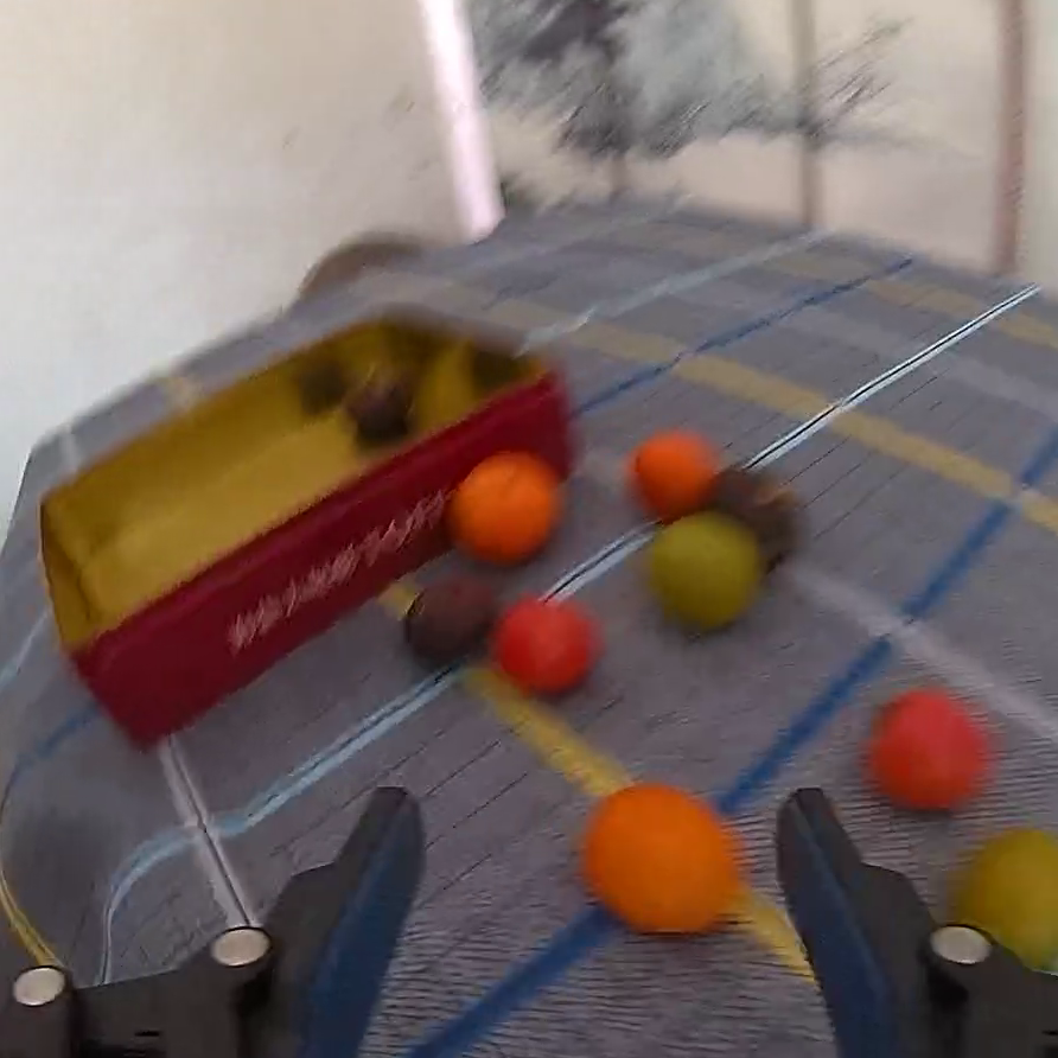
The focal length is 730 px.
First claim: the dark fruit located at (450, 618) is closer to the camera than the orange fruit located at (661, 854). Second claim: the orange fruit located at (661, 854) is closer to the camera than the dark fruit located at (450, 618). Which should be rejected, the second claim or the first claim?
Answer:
The first claim.
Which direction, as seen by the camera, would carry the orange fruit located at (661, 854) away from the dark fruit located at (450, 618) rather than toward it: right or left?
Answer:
Right.
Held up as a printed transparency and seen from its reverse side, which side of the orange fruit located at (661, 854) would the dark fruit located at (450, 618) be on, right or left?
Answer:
Right.
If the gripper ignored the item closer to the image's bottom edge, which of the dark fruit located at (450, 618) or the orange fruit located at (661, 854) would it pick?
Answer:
The dark fruit.
